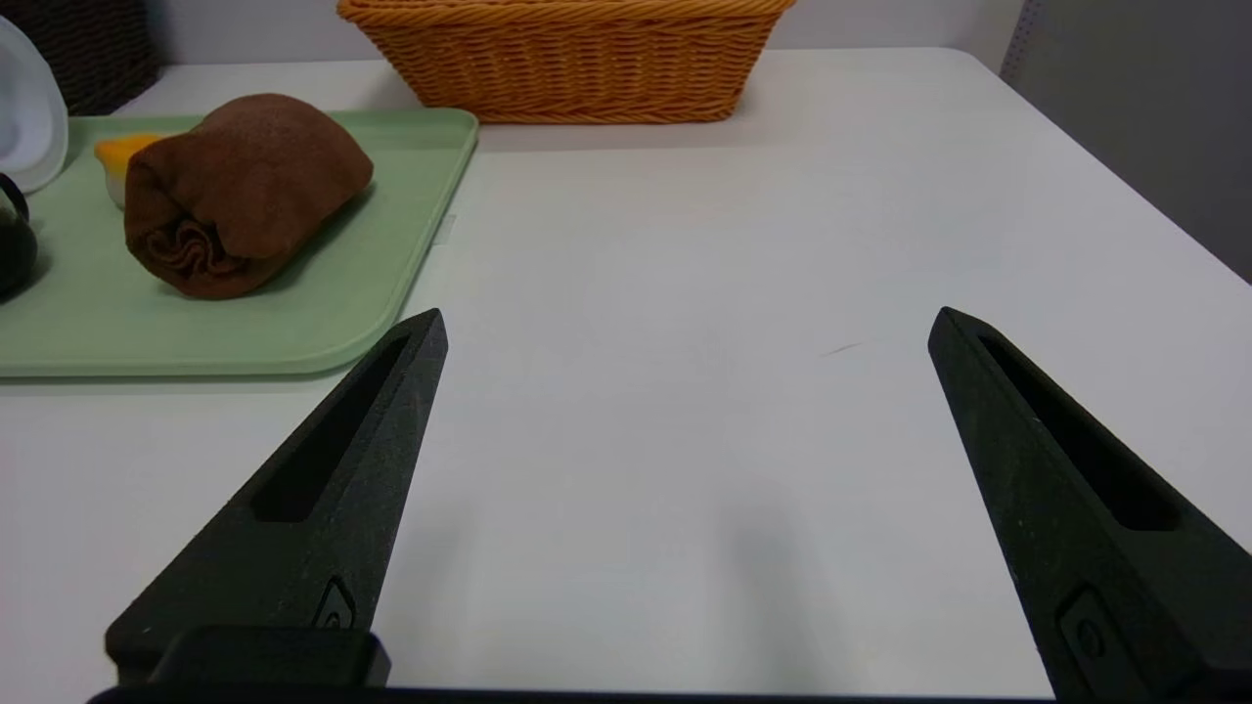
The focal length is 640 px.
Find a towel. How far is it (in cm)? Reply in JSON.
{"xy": [245, 191], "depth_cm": 27.3}
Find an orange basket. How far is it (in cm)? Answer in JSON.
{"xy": [572, 59], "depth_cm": 40.7}
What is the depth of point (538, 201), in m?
0.365
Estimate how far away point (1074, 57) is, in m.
0.593
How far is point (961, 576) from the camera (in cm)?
19.1
